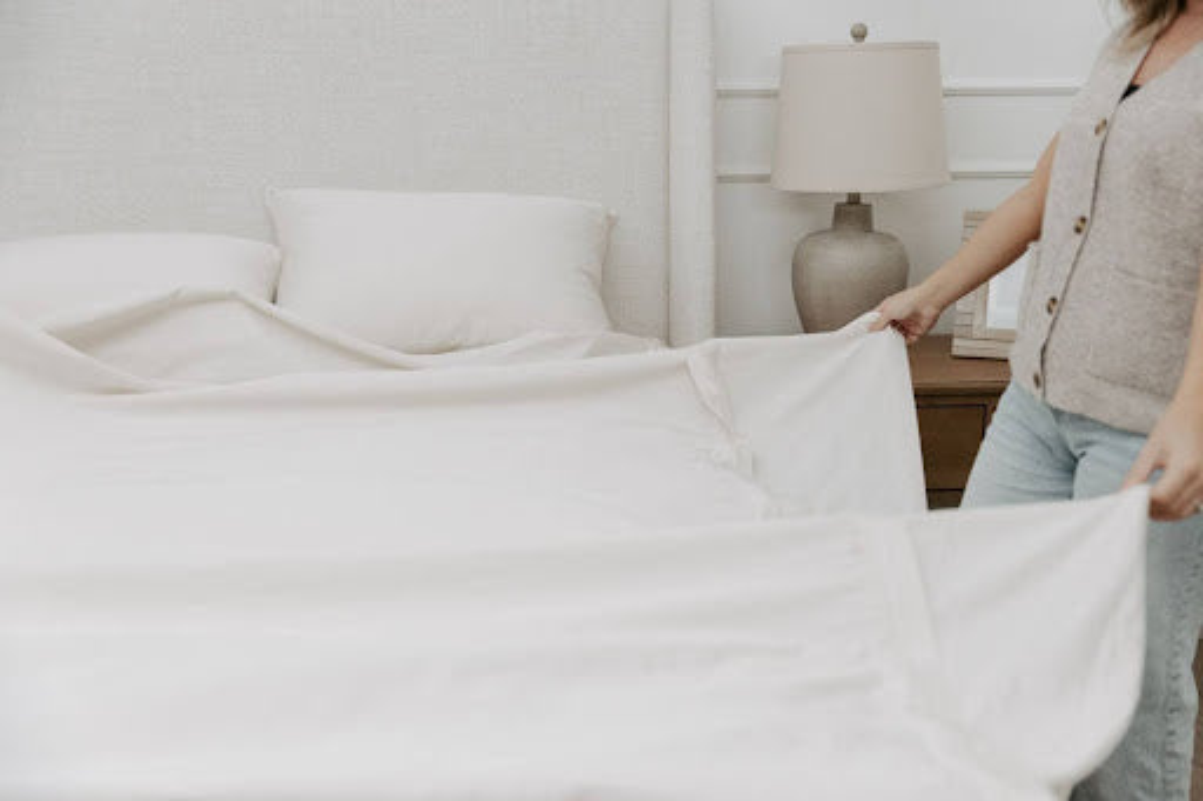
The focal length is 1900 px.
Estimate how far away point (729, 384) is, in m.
3.129
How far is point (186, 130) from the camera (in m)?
3.837
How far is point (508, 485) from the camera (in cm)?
290.8
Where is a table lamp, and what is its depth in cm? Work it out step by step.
Location: (854, 158)
Edge pixels: (835, 327), (868, 29)
Apparent size = √((868 - 835)² + (327 - 29)²) = 300 px
True size ≈ 60.4 cm
Distance from the camera = focal length × true size / apparent size = 1900 × 60.4 / 300 = 382.5 cm
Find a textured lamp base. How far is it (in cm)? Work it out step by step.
Location: (847, 268)
Edge pixels: (804, 330), (872, 207)
Apparent size = √((872 - 804)² + (330 - 207)²) = 141 px
True size ≈ 28.8 cm
Distance from the camera = focal length × true size / apparent size = 1900 × 28.8 / 141 = 388.1 cm
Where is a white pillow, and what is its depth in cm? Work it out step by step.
Location: (442, 264)
Edge pixels: (285, 257), (600, 273)
Apparent size = √((600 - 285)² + (273 - 257)²) = 315 px
True size ≈ 60.3 cm
Distance from the camera = focal length × true size / apparent size = 1900 × 60.3 / 315 = 363.7 cm
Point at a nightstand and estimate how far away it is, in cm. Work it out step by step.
Location: (952, 412)
Edge pixels: (948, 506), (950, 337)
Apparent size = √((950 - 948)² + (506 - 337)²) = 169 px
True size ≈ 33.6 cm
Distance from the camera = focal length × true size / apparent size = 1900 × 33.6 / 169 = 377.8 cm
